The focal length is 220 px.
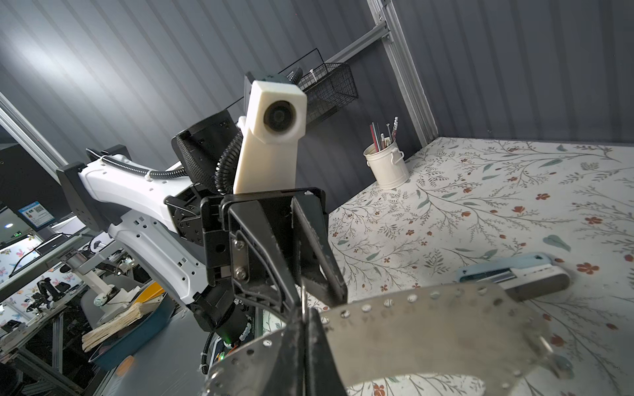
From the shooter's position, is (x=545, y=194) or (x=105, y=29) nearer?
(x=545, y=194)

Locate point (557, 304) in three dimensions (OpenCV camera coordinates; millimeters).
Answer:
(290, 119, 255)

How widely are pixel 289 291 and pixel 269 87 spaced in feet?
0.362

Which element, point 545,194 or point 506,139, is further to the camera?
point 506,139

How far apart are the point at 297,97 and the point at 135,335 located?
88.5cm

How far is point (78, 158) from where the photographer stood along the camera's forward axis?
2.052ft

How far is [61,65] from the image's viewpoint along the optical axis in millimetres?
570

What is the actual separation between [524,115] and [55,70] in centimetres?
115.2

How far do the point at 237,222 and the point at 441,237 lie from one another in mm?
405

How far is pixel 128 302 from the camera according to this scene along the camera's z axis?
3.587 feet

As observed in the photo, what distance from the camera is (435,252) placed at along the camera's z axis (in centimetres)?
39.9

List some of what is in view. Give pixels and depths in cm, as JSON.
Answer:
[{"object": "stapler", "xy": [514, 274], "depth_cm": 27.5}]

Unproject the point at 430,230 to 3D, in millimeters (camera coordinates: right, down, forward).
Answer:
(250, 71, 445)

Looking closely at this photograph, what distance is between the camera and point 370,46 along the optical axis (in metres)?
0.708

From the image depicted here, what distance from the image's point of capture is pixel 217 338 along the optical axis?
0.537 meters

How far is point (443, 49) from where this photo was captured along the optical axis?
59.4 centimetres

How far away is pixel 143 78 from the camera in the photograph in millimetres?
611

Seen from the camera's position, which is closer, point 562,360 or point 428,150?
point 562,360
